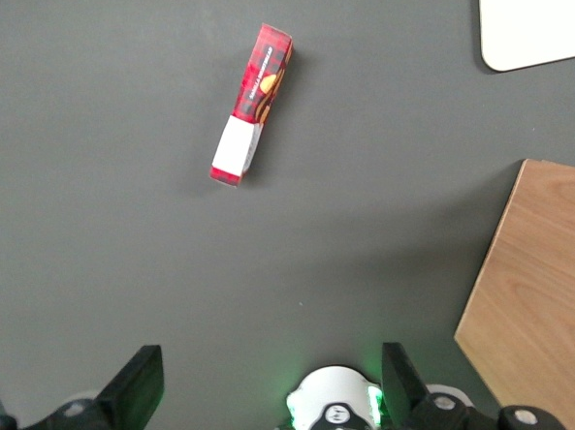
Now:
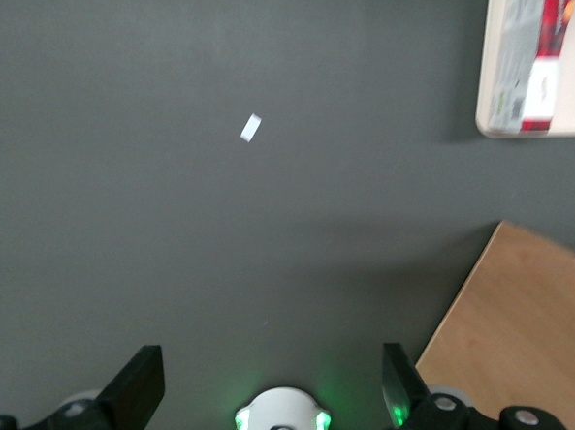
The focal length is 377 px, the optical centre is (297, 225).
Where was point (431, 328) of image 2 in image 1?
[470, 282]
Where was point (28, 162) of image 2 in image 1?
[41, 180]
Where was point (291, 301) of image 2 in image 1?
[323, 278]
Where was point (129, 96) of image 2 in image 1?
[128, 96]
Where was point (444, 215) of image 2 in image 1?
[465, 162]
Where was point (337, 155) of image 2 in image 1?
[346, 119]
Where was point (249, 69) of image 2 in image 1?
[243, 46]
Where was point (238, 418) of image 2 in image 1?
[289, 404]
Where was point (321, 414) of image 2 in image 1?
[371, 388]
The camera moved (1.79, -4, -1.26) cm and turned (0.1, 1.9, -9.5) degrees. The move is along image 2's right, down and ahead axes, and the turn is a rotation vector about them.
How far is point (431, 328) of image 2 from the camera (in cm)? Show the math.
In image 1: (470, 282)
Lens distortion: small
With the camera's turn undone = (470, 282) rotated by (-0.1, -1.9, 9.5) degrees = (444, 308)
Parallax in y = 308 - 328 = -20 px
Pixels from centre = 308 - 225 = 83 px
Depth = (focal length · move down - pixels from centre · move ahead) / parallax = (377 · (-4) - 83 · (-1.26)) / (-20) = (-1508 - (-104.58)) / (-20) = -1403.42 / (-20) = 70.2 cm
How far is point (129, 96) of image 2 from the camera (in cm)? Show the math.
In image 1: (128, 96)
Lens distortion: small
With the camera's turn undone = (128, 96) rotated by (-0.1, -1.9, 9.5) degrees = (137, 67)
Parallax in y = 67 - 96 = -29 px
Pixels from centre = 67 - 225 = -158 px
Depth = (focal length · move down - pixels from centre · move ahead) / parallax = (377 · (-4) - (-158) · (-1.26)) / (-29) = (-1508 - 199.08) / (-29) = -1707.08 / (-29) = 58.9 cm
